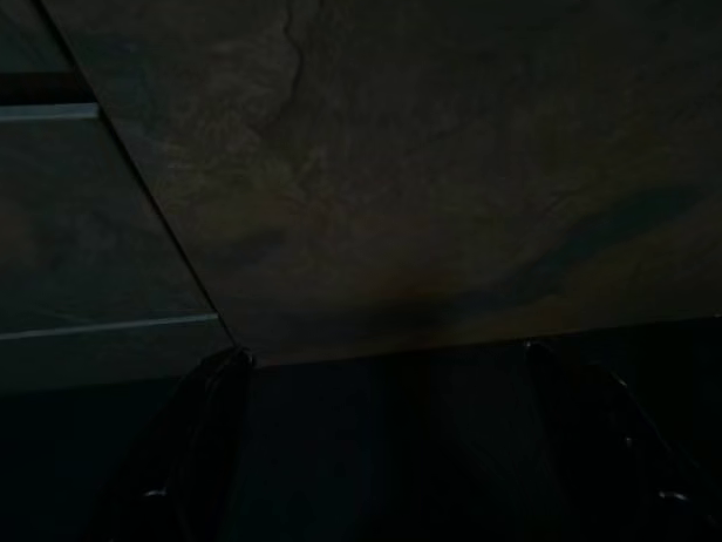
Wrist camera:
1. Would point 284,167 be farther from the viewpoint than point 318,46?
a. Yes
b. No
a.
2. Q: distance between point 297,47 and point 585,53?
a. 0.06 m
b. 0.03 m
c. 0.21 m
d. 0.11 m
d.
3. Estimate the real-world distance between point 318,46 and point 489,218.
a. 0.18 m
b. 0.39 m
a.
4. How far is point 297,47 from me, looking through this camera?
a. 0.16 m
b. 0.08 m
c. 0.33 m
a.
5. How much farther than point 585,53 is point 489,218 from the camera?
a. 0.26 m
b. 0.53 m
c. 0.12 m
c.
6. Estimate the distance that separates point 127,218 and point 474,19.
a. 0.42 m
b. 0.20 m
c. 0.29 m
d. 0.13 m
b.
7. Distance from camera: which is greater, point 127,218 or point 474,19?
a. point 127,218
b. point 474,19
a.
